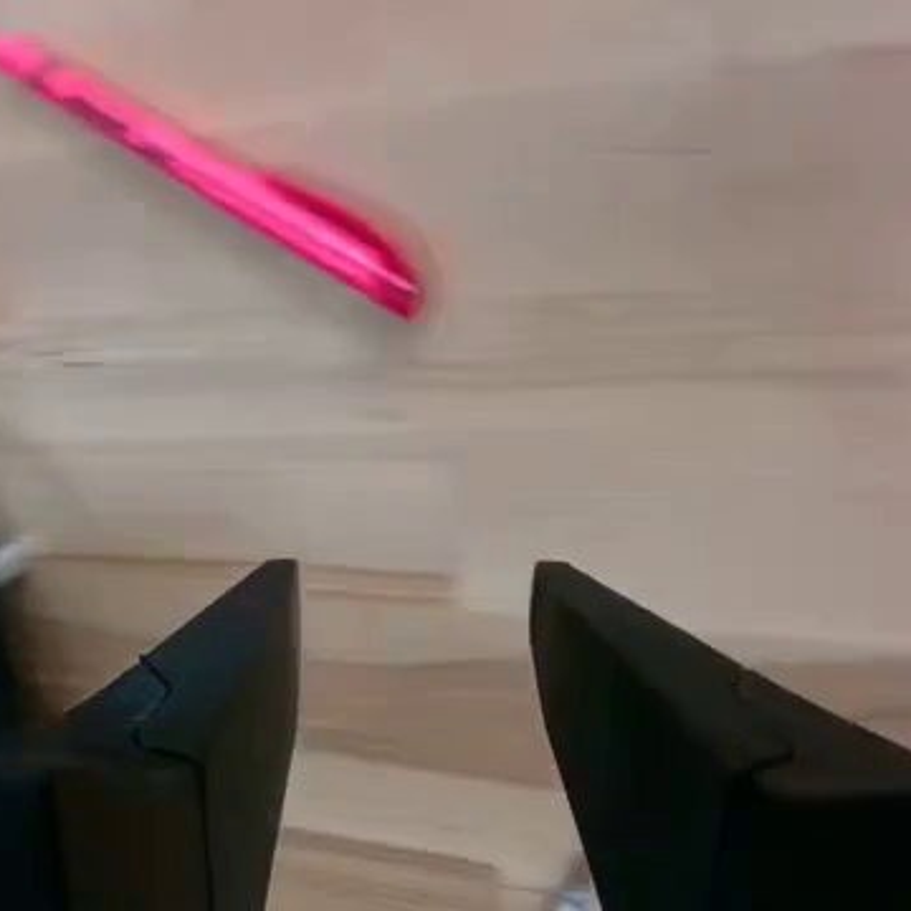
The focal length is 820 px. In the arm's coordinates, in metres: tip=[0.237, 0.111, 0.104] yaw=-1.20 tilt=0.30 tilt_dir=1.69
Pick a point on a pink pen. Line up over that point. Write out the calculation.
Pink pen: at (211, 173)
Going straight down, the gripper lands at: (518, 425)
Offset right in the image ≈ -0.080 m
Offset up in the image ≈ 0.063 m
Image right, in the arm's axes = (cos(yaw), sin(yaw)) = (cos(-1.20), sin(-1.20)) = (0.362, -0.932)
Image up, in the arm's axes = (-sin(yaw), cos(yaw)) = (0.932, 0.362)
Move = offset right * image right + offset up * image up = -0.080 * (0.362, -0.932) + 0.063 * (0.932, 0.362) = (0.030, 0.097) m
Target = tip + move = (0.237, 0.111) + (0.030, 0.097) = (0.267, 0.208) m
Length of the move = sqrt(0.030^2 + 0.097^2) = 0.102 m
Lined up before moving (within 0.02 m)? 0.102 >= 0.02, so no
